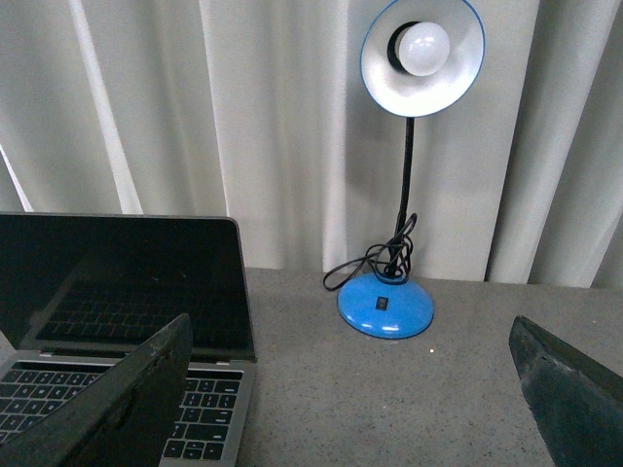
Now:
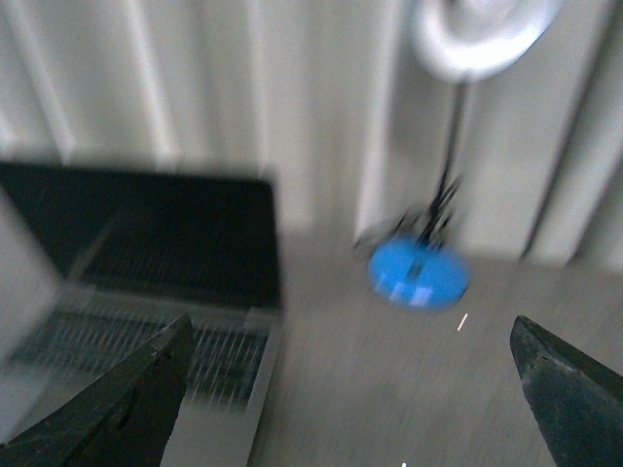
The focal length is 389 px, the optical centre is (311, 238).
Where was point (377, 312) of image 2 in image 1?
[348, 348]
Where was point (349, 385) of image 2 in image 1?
[326, 425]
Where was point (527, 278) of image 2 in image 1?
[489, 303]
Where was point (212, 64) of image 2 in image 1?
[173, 114]
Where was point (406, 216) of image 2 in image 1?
[369, 251]
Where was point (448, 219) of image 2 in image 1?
[409, 252]
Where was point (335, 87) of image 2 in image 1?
[293, 131]
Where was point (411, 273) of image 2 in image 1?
[378, 307]
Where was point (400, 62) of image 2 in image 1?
[353, 107]
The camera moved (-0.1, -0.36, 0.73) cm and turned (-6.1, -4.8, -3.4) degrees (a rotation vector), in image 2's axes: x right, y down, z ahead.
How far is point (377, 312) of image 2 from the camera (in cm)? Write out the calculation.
In image 1: (348, 348)
Lens distortion: small
With the camera's turn undone = (348, 348) rotated by (6.1, 4.8, 3.4) degrees = (375, 308)
Disparity in y = 308 - 312 = -4 px, too small to triangulate
Depth by eye ≈ 49.6 cm
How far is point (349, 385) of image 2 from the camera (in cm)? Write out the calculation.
In image 1: (326, 425)
Lens distortion: small
With the camera's turn undone = (326, 425) rotated by (6.1, 4.8, 3.4) degrees = (348, 379)
Disparity in y = 379 - 385 = -6 px, too small to triangulate
Depth by eye ≈ 40.9 cm
